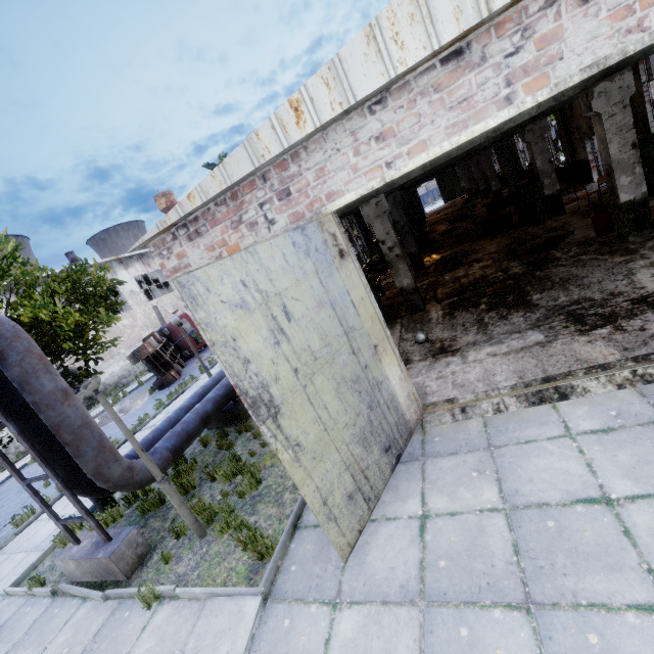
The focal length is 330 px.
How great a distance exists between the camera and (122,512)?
760 centimetres

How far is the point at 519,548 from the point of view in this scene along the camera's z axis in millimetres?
3410

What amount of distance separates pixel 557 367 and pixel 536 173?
38.9 ft

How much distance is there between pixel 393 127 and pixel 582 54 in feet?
6.94

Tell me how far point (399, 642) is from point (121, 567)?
4.99 meters

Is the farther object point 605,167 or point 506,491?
point 605,167

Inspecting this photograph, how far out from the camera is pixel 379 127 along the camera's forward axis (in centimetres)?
442

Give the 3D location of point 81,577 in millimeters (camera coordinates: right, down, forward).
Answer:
(-4609, 4705, 6133)

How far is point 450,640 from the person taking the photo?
9.82 ft

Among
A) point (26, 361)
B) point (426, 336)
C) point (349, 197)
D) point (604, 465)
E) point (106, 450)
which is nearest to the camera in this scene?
point (604, 465)

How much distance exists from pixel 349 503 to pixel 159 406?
1349cm

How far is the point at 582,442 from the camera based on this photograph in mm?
4156

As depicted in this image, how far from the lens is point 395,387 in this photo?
542cm

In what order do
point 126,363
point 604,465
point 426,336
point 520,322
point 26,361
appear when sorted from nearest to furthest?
1. point 604,465
2. point 26,361
3. point 520,322
4. point 426,336
5. point 126,363

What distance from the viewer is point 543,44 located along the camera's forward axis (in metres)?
3.69

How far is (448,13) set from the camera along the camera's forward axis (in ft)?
11.9

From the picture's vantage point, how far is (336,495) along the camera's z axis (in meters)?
4.07

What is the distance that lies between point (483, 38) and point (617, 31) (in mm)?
1335

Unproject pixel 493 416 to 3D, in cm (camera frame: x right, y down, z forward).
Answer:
(268, 144, 527)

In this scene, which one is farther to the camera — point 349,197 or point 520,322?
point 520,322

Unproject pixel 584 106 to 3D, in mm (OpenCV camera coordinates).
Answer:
(6392, -5477, 8133)

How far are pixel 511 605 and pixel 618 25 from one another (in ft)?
19.6

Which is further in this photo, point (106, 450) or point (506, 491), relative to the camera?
point (106, 450)
